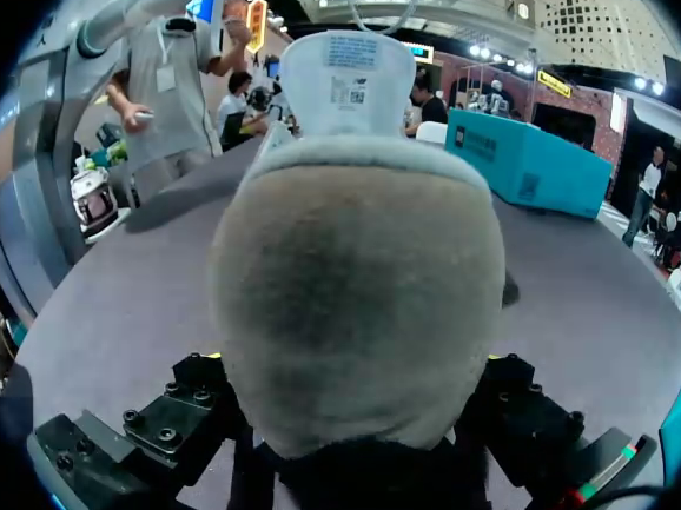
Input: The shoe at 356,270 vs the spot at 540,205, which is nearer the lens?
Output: The shoe at 356,270
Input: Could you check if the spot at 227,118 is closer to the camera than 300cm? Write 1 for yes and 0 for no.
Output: 1
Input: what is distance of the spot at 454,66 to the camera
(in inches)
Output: 161.2in
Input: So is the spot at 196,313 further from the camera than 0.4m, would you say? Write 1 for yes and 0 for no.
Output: 0
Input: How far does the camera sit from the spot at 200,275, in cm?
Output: 19.3cm
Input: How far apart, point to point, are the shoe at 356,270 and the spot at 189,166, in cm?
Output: 99.6cm
